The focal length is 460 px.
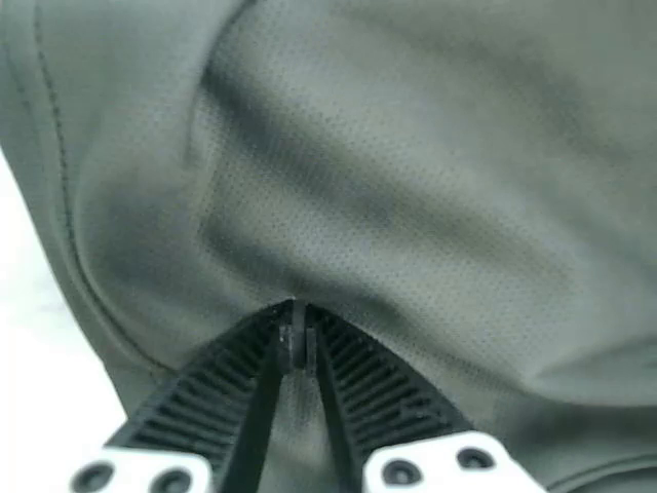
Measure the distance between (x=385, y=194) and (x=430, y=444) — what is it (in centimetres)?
5.4

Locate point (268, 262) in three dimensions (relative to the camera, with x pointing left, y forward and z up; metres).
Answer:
(0.015, 0.114, -0.004)

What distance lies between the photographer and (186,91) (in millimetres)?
97

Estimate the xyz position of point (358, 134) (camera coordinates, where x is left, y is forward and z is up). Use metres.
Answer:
(-0.007, 0.100, 0.024)

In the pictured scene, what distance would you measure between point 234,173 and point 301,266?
0.089 feet

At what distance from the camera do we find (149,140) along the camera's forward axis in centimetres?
9.9

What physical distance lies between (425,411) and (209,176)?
6.8cm

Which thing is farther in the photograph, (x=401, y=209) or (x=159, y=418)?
(x=401, y=209)

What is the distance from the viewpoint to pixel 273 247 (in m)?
0.112

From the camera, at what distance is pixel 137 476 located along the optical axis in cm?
7.0

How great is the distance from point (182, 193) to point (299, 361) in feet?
0.163

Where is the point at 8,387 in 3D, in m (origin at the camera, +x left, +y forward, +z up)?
(0.087, 0.127, -0.038)

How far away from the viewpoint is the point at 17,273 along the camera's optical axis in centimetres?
11.4

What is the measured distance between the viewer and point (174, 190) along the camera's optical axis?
106 mm

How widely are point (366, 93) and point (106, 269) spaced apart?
75mm

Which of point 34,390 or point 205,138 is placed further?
point 34,390

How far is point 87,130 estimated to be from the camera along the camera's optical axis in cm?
10.4

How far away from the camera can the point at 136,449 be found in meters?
0.077

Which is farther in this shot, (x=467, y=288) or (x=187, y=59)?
(x=467, y=288)

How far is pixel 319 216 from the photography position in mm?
110
